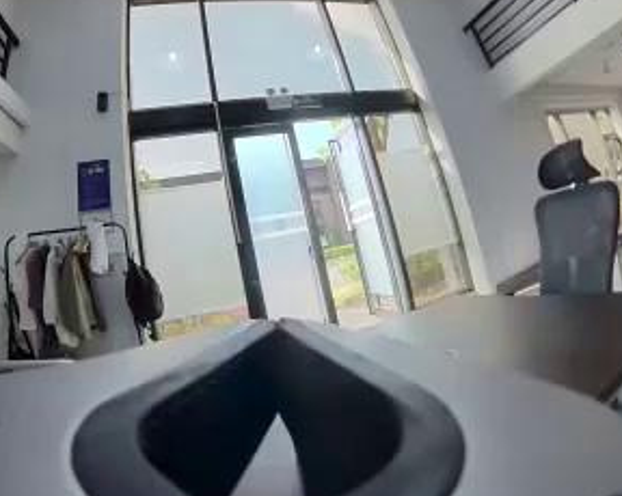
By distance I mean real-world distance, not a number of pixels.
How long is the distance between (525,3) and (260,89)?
3460mm

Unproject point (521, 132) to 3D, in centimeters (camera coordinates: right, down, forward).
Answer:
(288.5, -140.4, 385.4)

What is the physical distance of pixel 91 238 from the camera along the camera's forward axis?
7.229ft

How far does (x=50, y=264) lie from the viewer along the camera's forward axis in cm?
193.7

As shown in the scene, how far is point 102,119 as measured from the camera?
8.095 ft

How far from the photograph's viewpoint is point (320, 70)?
11.279ft

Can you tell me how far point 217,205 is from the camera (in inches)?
119.90

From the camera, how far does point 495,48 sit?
11.633ft

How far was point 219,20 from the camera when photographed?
122.76 inches

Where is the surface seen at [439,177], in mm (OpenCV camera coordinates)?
(1556, -790, 3760)

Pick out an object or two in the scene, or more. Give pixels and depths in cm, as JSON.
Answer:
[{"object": "coat rack", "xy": [76, 292], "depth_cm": 198.0}, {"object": "blue sign", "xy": [98, 186], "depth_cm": 244.1}]

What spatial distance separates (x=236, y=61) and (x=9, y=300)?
3.205m

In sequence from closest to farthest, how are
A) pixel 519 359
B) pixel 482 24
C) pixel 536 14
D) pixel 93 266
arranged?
pixel 519 359
pixel 93 266
pixel 536 14
pixel 482 24

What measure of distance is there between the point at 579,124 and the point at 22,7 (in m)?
8.481

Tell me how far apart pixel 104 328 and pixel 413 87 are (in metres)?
4.206

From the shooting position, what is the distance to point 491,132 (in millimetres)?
3696

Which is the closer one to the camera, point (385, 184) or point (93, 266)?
point (93, 266)

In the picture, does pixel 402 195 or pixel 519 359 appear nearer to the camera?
pixel 519 359
